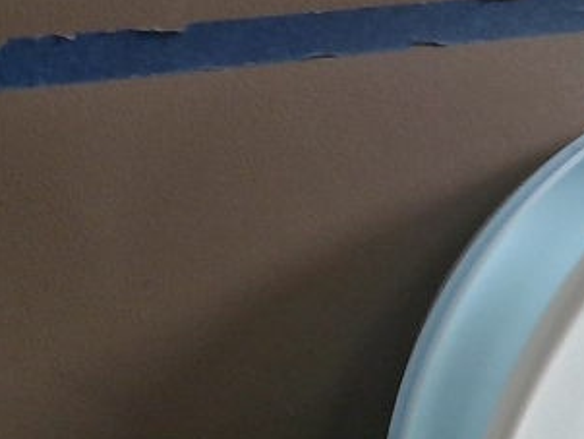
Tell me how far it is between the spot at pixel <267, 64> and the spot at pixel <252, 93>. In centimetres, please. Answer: about 0.7 cm
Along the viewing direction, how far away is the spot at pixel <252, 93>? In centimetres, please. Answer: about 18.9 cm
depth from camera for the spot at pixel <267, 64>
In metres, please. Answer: about 0.188 m
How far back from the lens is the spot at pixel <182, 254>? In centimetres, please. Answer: about 19.2 cm
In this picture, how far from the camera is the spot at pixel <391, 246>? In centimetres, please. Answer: about 20.0 cm
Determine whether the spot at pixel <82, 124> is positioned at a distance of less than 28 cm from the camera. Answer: yes
